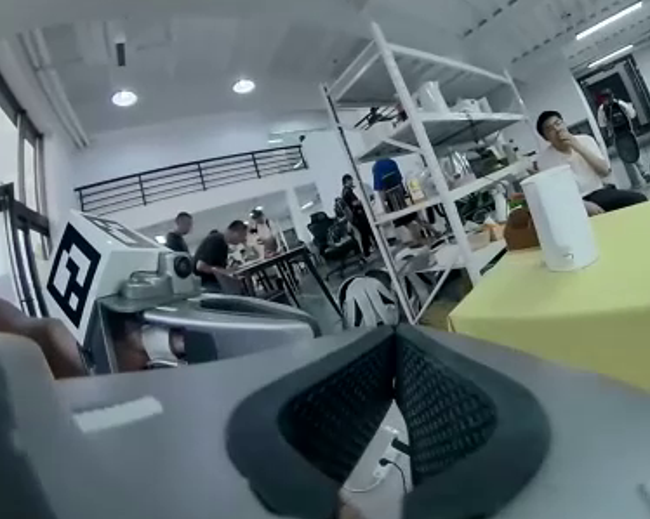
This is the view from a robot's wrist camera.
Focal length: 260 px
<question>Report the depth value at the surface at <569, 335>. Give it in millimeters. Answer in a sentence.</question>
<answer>Along the camera's viewing axis, the surface at <569, 335> is 360 mm out.</answer>
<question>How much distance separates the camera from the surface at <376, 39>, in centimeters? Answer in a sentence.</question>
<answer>Measured from the camera, the surface at <376, 39> is 100.6 cm away.</answer>
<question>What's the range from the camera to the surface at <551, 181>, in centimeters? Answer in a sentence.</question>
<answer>Relative to the camera, the surface at <551, 181> sits at a depth of 40.3 cm.</answer>
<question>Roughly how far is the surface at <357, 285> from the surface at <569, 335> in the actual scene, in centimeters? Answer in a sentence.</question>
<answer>A straight line from the surface at <357, 285> to the surface at <569, 335> would be 140.0 cm long.</answer>
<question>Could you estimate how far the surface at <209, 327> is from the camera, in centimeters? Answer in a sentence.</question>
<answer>The surface at <209, 327> lies at roughly 15.4 cm from the camera.</answer>
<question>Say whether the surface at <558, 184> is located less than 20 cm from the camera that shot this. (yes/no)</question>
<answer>no</answer>
